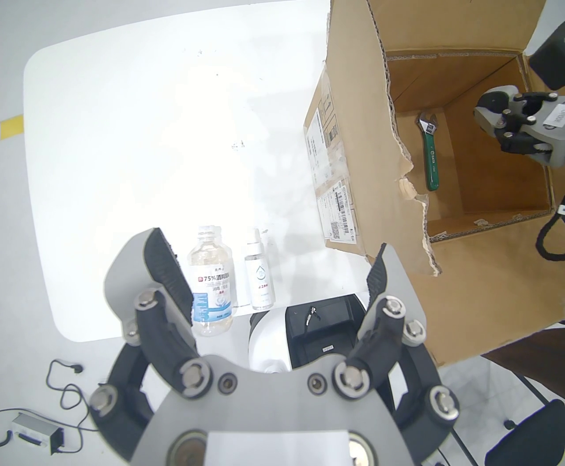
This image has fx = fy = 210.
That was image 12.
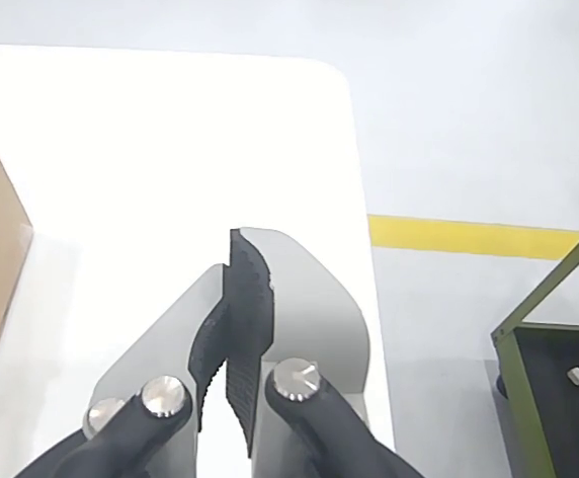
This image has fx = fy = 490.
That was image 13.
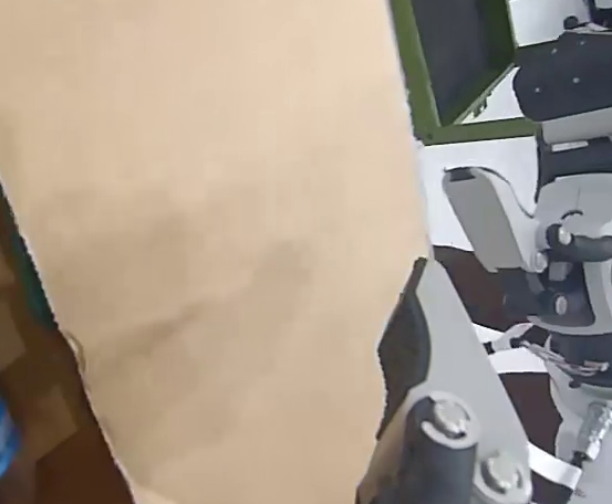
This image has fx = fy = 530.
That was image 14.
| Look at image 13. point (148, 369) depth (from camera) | 90 millimeters. |
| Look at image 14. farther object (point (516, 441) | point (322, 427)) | Point (322, 427). |
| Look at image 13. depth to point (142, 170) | 428 millimeters. |
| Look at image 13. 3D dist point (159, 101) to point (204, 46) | 1278 millimeters. |
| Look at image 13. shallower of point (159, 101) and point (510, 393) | Point (159, 101). |
